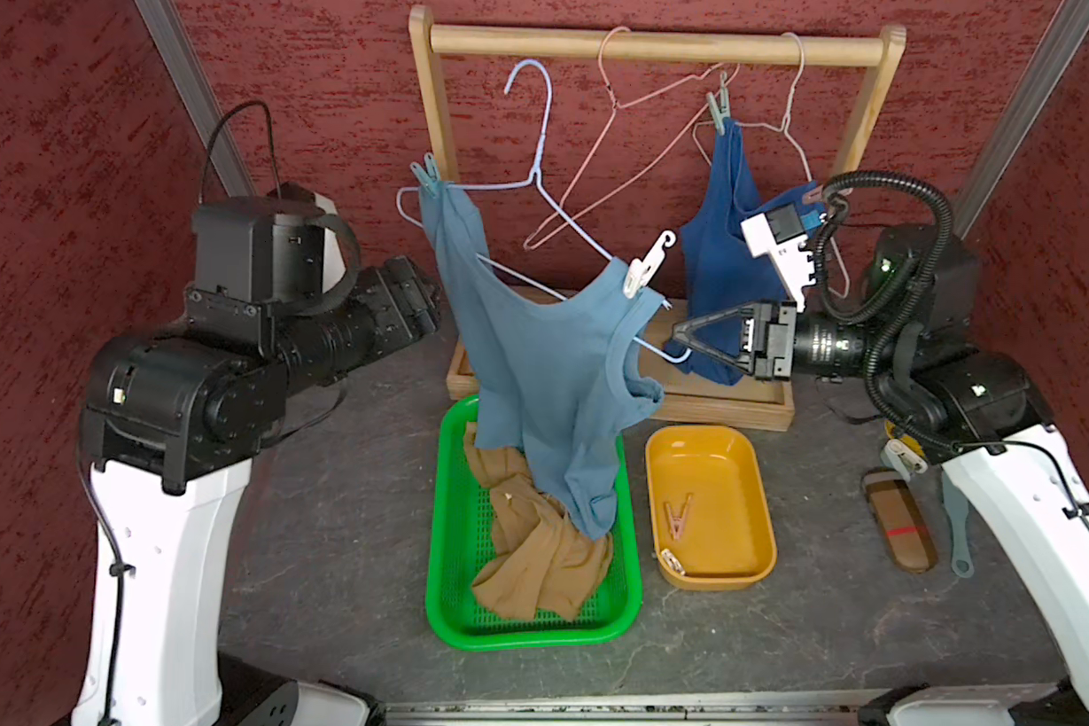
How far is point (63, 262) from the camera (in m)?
0.703
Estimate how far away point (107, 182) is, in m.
0.773
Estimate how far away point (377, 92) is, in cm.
93.6
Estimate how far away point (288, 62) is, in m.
0.909
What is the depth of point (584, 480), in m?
0.886
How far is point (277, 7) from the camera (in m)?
0.851
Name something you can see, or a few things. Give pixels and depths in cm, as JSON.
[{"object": "teal clothespin", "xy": [721, 115], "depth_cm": 86.6}]
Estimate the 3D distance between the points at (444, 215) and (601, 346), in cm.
22.5
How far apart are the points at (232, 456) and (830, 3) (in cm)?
88.5
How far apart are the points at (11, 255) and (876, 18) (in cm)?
104.7
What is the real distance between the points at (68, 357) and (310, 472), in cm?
36.8
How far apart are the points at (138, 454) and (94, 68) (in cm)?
66.5
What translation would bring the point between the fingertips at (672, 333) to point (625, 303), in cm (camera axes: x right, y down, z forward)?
-4.1, -3.0, 2.3
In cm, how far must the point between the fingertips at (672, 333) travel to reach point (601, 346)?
8.7
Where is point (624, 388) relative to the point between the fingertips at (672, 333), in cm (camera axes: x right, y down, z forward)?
-3.6, 5.3, 10.4
